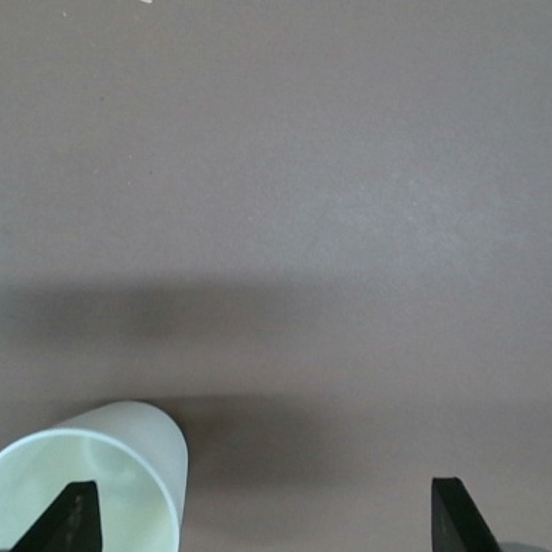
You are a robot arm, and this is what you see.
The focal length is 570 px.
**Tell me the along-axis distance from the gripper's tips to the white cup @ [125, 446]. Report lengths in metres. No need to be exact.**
Around 0.03 metres.

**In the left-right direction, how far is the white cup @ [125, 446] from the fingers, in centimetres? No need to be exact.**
5 centimetres left.

